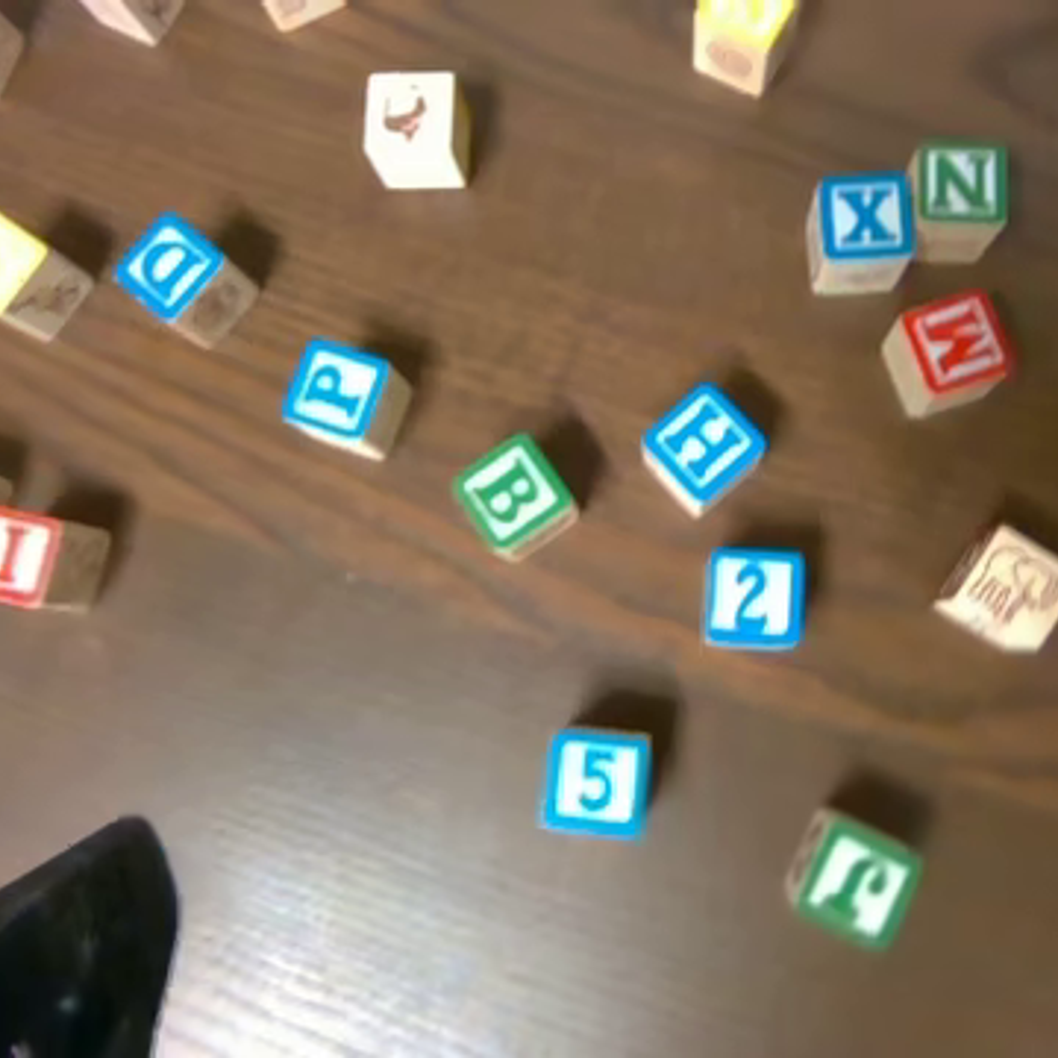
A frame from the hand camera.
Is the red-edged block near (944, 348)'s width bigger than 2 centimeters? Yes
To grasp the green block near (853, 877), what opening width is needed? 3.6 centimeters
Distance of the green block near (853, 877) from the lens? 29.1 centimeters
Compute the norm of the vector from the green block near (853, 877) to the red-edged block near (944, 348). 17.1 centimeters
